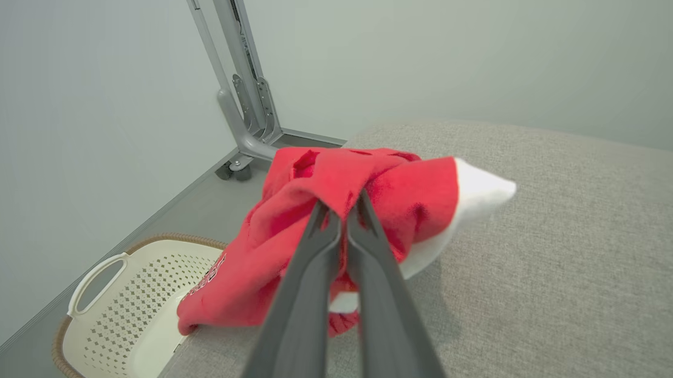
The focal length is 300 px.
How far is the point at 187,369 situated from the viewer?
0.593ft

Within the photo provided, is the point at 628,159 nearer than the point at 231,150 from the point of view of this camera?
Yes

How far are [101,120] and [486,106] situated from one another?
75.1cm

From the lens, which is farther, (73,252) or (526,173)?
(73,252)

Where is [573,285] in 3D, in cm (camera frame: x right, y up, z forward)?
(14.2, -5.8, 17.7)

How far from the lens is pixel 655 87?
44.0cm

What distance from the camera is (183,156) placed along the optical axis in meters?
0.716

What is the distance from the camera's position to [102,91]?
533 mm

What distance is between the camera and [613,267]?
18.1 centimetres

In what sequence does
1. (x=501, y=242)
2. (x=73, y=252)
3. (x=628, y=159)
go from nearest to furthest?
(x=501, y=242) → (x=628, y=159) → (x=73, y=252)

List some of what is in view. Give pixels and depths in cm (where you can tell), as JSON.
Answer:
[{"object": "cream perforated laundry basket", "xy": [128, 309]}, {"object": "garment", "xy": [413, 194], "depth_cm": 9.8}]

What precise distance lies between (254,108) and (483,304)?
0.850m

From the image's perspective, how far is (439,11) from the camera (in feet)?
1.704

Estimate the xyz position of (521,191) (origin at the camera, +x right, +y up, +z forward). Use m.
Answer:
(0.149, -0.002, 0.238)

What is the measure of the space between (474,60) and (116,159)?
2.392 ft

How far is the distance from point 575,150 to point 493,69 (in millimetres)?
337

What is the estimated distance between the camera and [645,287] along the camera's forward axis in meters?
0.169

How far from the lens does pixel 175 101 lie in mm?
665
